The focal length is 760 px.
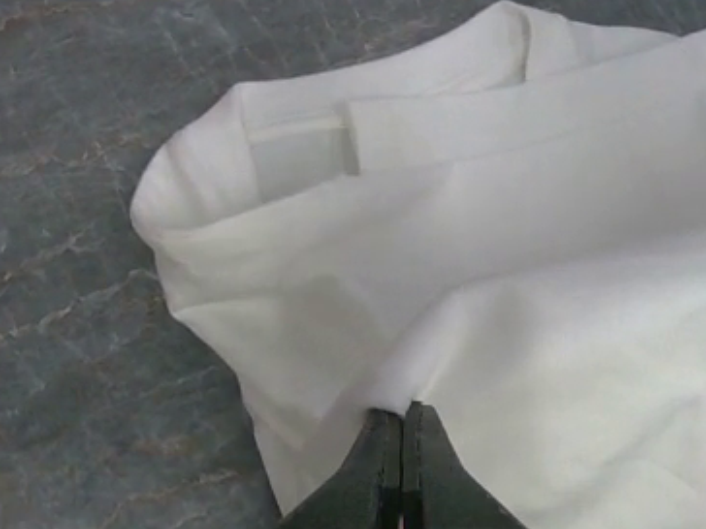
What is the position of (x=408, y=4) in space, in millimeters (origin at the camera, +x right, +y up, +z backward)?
(26, 118, -356)

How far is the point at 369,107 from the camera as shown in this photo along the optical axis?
0.331 meters

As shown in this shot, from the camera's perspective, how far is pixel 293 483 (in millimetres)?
277

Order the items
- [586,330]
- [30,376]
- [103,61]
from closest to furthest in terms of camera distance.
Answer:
[586,330]
[30,376]
[103,61]

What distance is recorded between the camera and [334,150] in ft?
1.072

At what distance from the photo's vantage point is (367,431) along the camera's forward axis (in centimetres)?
12.4

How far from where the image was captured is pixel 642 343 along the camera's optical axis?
159 millimetres

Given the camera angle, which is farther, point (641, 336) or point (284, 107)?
point (284, 107)

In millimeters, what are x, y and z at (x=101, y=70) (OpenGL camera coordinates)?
(-100, 77, -318)

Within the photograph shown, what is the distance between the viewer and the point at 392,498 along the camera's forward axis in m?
0.096

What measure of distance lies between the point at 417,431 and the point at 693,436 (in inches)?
3.18

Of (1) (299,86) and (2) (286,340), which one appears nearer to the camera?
(2) (286,340)

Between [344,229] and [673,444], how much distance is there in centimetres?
16.0

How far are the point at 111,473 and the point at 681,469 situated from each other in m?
0.200

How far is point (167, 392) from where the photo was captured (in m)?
0.291

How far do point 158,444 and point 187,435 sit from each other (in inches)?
0.43

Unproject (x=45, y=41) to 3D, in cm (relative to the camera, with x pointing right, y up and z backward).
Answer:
(-12.1, 8.7, -31.7)

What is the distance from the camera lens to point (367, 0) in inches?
13.85

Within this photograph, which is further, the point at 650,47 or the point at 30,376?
the point at 650,47

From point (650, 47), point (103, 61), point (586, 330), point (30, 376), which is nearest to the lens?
point (586, 330)

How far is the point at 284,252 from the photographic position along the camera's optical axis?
28.3 cm

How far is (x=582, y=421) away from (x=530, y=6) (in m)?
0.263

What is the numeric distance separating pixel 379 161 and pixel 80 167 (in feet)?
0.384
